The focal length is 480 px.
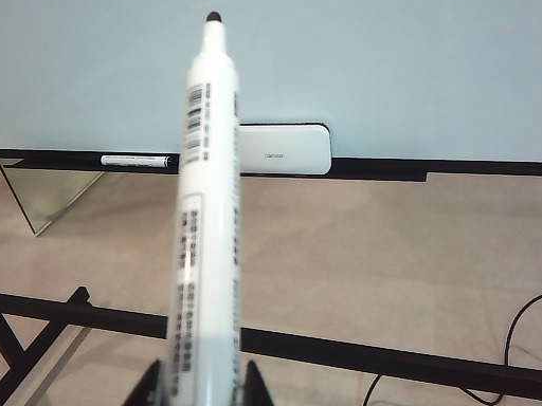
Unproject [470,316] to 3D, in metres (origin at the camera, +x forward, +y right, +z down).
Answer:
(1.231, 0.492, 0.281)

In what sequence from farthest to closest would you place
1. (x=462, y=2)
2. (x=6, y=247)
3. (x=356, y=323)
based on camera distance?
(x=6, y=247) → (x=356, y=323) → (x=462, y=2)

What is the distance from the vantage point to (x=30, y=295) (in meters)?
1.56

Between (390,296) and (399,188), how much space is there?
0.53 meters

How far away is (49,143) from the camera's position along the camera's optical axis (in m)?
0.71

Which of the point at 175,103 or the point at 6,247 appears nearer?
the point at 175,103

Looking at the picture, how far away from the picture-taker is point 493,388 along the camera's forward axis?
0.73 meters

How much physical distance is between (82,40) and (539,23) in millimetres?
504

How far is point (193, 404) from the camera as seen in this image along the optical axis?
8.2 centimetres

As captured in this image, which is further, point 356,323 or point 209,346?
point 356,323

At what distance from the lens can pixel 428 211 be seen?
160.4 centimetres

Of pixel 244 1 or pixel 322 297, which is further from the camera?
pixel 322 297

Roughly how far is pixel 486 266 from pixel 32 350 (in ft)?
4.01

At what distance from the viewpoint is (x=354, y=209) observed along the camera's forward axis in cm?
167.8

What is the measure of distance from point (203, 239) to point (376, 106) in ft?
1.52

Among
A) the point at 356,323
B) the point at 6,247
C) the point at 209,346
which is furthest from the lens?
the point at 6,247

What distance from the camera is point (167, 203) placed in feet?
6.29

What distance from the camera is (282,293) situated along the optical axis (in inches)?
54.96

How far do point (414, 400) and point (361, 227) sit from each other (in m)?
0.62

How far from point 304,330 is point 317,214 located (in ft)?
1.69

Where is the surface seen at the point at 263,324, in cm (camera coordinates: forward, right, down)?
(130.9, -2.2, 32.6)

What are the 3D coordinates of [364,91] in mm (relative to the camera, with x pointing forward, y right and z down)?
(525, 102, -122)

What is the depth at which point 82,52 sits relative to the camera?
1.972 ft
